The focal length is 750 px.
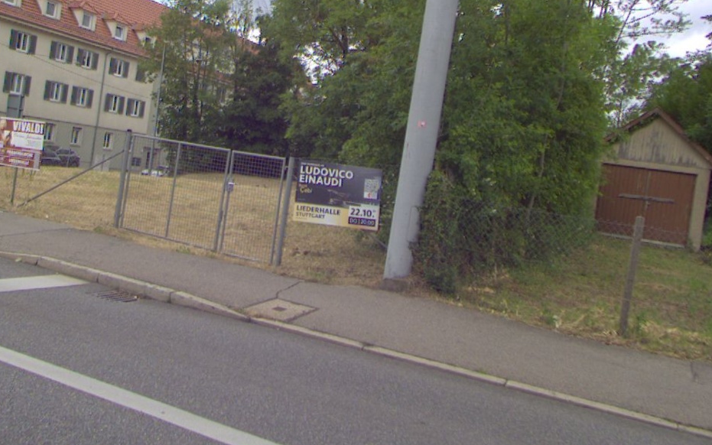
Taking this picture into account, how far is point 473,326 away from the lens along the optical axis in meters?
8.65

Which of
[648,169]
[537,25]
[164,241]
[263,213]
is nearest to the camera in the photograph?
[164,241]

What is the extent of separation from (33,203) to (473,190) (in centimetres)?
787

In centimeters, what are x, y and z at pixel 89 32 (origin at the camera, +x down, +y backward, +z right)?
(-1417, -5550, -2062)

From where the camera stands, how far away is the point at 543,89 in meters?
11.9

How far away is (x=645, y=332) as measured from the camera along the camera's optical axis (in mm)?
9008

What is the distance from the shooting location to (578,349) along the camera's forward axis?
826 centimetres

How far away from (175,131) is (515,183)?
32.9 meters

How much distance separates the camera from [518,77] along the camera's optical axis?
12.3m

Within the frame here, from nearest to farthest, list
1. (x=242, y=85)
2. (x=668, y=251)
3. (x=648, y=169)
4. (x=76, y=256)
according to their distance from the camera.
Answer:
(x=76, y=256)
(x=668, y=251)
(x=648, y=169)
(x=242, y=85)

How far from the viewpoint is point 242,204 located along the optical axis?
18.3 m

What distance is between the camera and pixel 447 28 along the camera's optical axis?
9.66 metres

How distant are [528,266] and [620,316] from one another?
10.0 feet

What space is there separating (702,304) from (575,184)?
3.17 m

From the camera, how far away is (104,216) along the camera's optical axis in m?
13.3

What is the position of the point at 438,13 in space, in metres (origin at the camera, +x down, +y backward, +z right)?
(-2.54, -9.62, 1.02)

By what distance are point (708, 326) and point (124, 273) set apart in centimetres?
731

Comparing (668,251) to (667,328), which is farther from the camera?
(668,251)

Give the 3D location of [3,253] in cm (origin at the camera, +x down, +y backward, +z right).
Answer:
(40, -914, -448)

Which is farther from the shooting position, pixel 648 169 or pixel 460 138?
pixel 648 169

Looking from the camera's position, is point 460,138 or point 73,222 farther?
point 73,222

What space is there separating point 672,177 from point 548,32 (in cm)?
1115

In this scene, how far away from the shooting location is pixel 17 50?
48671 mm
